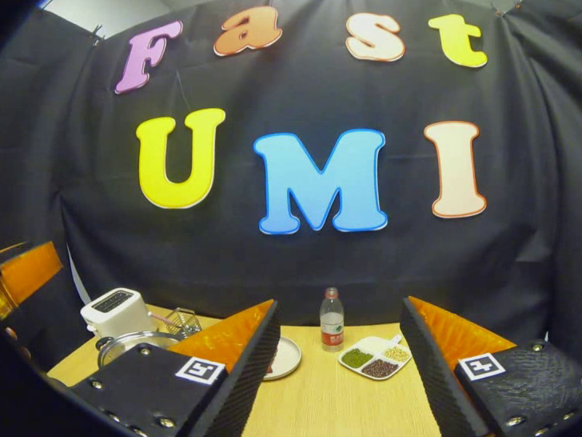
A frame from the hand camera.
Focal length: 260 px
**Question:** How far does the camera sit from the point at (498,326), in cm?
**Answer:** The depth is 58.5 centimetres.

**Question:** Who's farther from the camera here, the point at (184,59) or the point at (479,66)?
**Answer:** The point at (184,59) is farther.

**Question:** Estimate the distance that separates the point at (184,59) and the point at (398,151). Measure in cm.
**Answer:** It comes to 78.6 centimetres.

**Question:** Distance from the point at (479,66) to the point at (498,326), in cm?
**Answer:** Estimated: 99.8 centimetres.

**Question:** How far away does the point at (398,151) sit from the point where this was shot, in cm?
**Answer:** Approximately 60.7 centimetres.

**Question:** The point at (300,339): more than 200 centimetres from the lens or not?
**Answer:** No.

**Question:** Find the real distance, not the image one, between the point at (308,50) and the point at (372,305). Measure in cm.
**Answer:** Looks like 87.8 centimetres.

